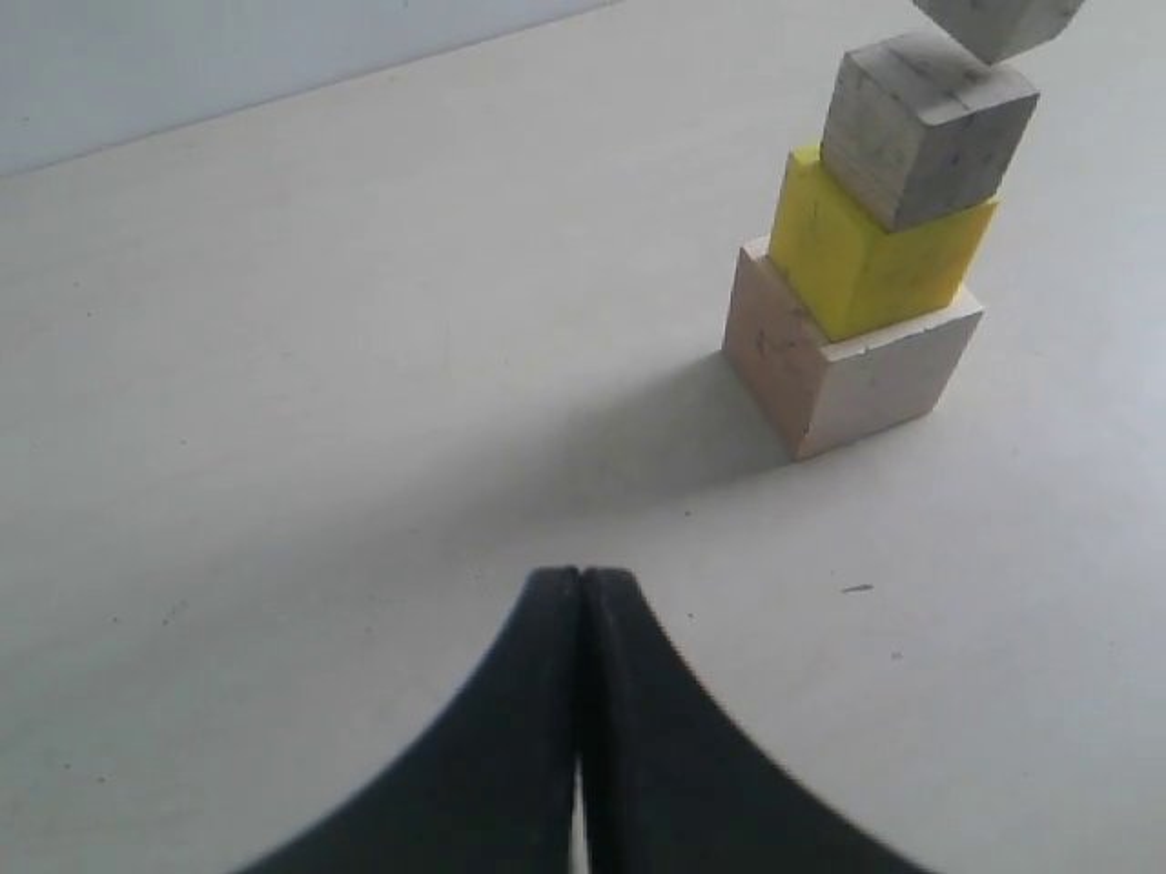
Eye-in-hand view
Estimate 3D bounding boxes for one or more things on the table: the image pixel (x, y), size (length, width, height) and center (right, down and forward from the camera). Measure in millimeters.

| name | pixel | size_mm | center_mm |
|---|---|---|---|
| beige wooden block | [820, 396] | [108, 59, 80] | [116, -29, 427] |

